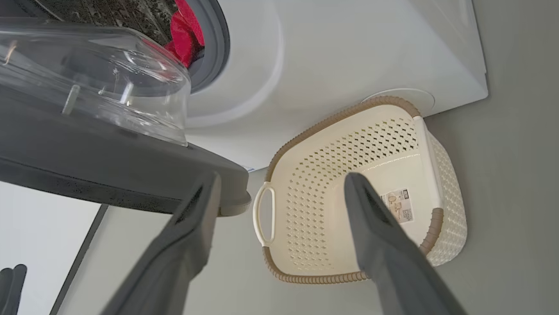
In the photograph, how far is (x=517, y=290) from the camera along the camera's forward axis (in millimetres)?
376

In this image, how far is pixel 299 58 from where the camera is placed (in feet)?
1.267

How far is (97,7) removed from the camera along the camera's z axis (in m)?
0.565

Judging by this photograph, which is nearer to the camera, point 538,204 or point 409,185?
point 538,204

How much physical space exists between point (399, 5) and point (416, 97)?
7.07 inches

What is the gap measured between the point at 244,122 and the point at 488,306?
0.434 m

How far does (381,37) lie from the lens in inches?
13.49

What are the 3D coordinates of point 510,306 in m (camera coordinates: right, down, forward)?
(0.267, 0.171, 0.376)

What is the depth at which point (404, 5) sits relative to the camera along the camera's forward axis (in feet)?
0.978

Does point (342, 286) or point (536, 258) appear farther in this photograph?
point (342, 286)

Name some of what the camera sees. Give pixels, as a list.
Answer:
- door [22, 138]
- basket [349, 169]

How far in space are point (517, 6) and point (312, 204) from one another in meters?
0.461

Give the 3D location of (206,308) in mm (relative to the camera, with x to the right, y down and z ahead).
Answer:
(-183, 383, 827)

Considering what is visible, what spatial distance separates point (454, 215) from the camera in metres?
0.356

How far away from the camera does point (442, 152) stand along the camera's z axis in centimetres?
39.5

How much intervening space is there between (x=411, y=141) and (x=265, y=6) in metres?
0.310

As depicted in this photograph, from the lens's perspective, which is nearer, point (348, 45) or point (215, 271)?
point (348, 45)

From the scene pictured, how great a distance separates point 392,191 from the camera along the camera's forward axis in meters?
0.522
